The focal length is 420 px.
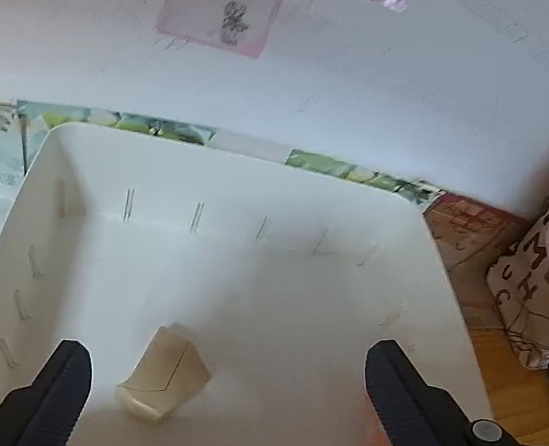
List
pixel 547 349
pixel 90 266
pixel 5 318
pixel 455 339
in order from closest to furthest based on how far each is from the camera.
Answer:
pixel 5 318 < pixel 455 339 < pixel 90 266 < pixel 547 349

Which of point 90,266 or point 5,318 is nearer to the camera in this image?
point 5,318

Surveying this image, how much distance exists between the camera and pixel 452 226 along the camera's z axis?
427mm

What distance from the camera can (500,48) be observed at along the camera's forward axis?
0.932ft

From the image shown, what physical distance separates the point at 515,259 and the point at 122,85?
45.4cm

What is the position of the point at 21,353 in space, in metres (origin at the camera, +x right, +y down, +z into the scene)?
(-0.164, 0.086, 0.229)

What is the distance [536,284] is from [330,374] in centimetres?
27.0

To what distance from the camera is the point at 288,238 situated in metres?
0.382

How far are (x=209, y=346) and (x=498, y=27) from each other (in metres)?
0.333

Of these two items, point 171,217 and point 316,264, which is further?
point 316,264

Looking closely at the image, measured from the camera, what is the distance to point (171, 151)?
307mm

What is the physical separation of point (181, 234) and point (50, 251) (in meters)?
0.115

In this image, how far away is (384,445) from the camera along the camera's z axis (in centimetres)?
28.3

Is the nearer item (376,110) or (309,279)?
(376,110)

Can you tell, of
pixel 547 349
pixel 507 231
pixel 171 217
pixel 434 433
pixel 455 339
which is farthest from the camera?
pixel 507 231

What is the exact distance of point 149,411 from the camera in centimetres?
22.4

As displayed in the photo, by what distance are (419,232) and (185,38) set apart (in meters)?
0.242

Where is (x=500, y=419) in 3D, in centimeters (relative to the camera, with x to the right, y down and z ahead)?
(23.3, 19.2, 34.4)

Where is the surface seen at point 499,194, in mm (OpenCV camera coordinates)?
(241, -31, 402)

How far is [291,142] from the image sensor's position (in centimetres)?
32.5

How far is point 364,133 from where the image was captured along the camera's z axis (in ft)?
1.080

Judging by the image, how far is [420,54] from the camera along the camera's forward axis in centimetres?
28.5

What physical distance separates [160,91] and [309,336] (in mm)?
223
